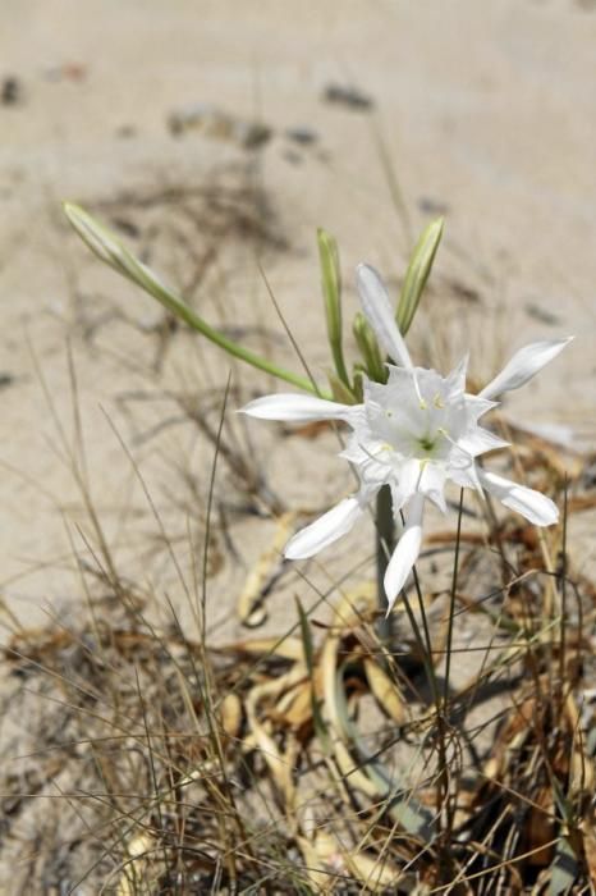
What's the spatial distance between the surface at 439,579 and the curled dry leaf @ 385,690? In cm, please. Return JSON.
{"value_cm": 6.1}
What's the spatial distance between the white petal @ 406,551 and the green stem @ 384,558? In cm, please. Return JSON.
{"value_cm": 6.1}
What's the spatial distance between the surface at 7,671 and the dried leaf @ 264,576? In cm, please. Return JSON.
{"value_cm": 9.8}
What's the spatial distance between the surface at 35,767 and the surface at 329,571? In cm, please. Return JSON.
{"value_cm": 12.6}
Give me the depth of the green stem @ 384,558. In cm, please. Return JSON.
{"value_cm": 48.6}
